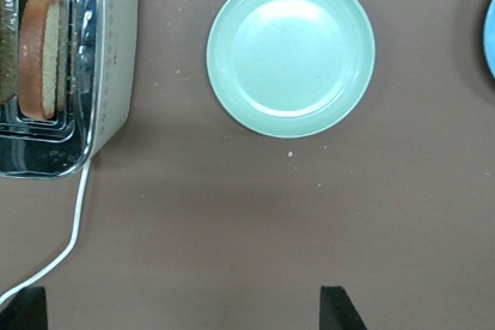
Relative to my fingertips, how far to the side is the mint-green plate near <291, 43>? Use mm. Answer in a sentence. Lining my fingers up with the mint-green plate near <291, 43> takes a sideways move of 103 millimetres right.
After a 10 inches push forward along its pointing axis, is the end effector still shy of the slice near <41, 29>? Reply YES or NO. NO
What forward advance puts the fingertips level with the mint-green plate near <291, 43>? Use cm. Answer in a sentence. In the gripper's forward direction, the gap from the tips to the mint-green plate near <291, 43> measures 41.1 centimetres.
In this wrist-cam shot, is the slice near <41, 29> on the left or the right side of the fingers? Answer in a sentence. To reach the slice near <41, 29>, the hand has to go left.
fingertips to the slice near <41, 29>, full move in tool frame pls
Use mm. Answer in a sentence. It's 124 millimetres left, 116 millimetres up and 204 millimetres forward in the gripper's frame.
